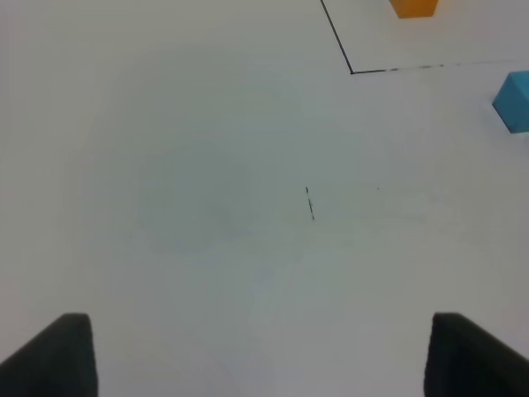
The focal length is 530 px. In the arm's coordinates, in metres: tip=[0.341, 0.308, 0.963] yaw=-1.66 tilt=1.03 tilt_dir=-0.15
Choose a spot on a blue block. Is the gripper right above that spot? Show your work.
Blue block: at (512, 100)
Going straight down, the gripper lands: below the picture
Error right in the picture: about 0.254 m
Error up in the picture: about 0.305 m
Picture right, in the arm's axes = (cos(yaw), sin(yaw)) = (cos(-1.66), sin(-1.66)) = (-0.089, -0.996)
Picture up, in the arm's axes = (-sin(yaw), cos(yaw)) = (0.996, -0.089)
Move = error right * picture right + error up * picture up = 0.254 * (-0.089, -0.996) + 0.305 * (0.996, -0.089) = (0.281, -0.280) m
New position = tip + move = (0.341, 0.308) + (0.281, -0.280) = (0.622, 0.028) m
Length of the move = sqrt(0.281^2 + (-0.280)^2) = 0.397 m
Lined up (within 0.02 m)? 0.397 >= 0.02, so no
